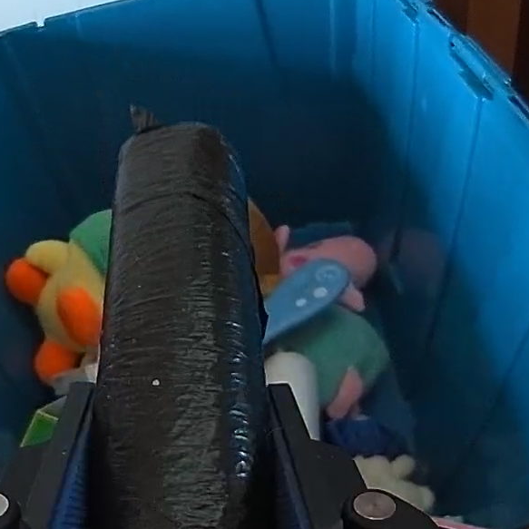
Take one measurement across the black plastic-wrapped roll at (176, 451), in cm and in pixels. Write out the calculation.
True size ≈ 3.5 cm
Edges: (88, 451), (271, 451)
Size in pixels = 271 − 88 = 183 px
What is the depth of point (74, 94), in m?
0.512
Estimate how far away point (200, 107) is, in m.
0.520
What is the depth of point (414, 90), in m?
0.366
